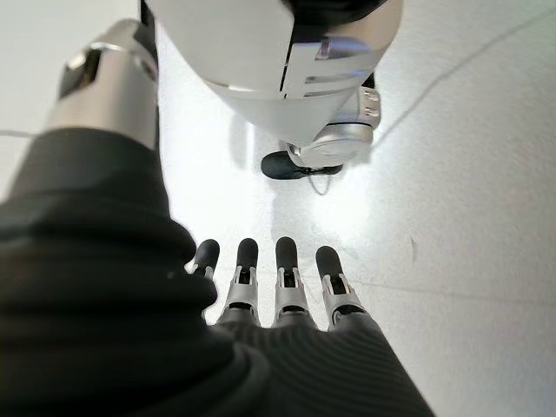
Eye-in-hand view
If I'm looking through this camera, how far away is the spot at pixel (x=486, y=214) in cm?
58.5 centimetres.
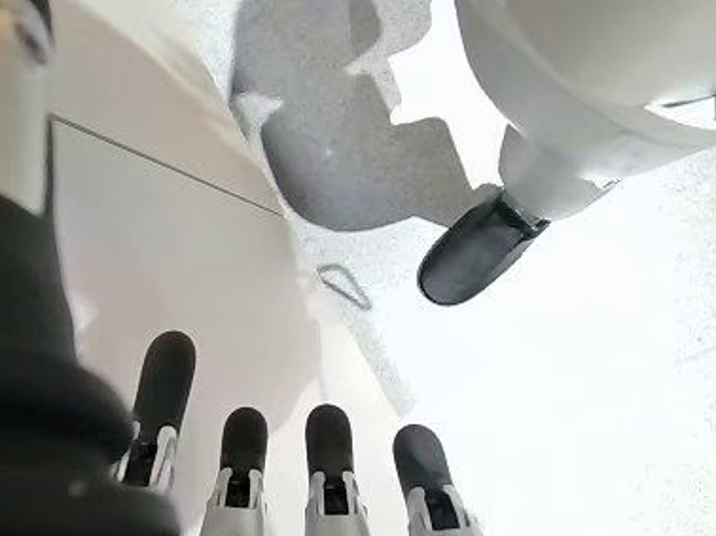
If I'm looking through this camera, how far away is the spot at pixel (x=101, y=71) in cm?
27.0 centimetres.
